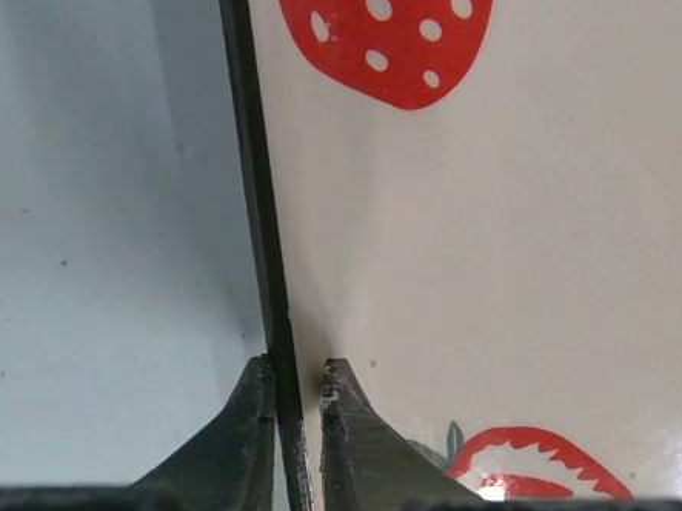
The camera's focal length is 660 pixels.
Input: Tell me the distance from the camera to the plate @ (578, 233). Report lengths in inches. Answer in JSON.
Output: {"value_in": 6.1}
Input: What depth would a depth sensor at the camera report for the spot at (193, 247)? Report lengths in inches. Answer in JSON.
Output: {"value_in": 5.8}
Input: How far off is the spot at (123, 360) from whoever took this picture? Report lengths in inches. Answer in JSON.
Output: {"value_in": 6.1}
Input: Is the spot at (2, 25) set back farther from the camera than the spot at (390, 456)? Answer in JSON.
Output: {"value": true}
